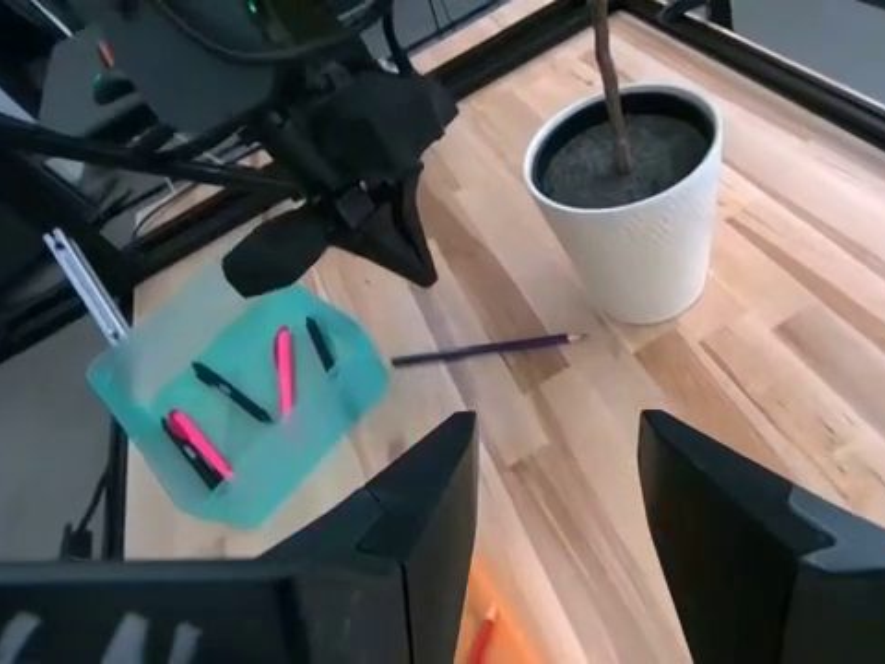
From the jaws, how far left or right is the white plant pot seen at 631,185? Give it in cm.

My estimate is 7 centimetres right.

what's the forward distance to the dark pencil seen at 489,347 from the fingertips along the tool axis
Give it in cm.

That'd be 38 centimetres.

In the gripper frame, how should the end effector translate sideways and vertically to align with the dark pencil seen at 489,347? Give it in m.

Move 0.03 metres left and 0.13 metres down.

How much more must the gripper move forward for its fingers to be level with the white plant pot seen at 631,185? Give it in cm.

Something like 31 centimetres.

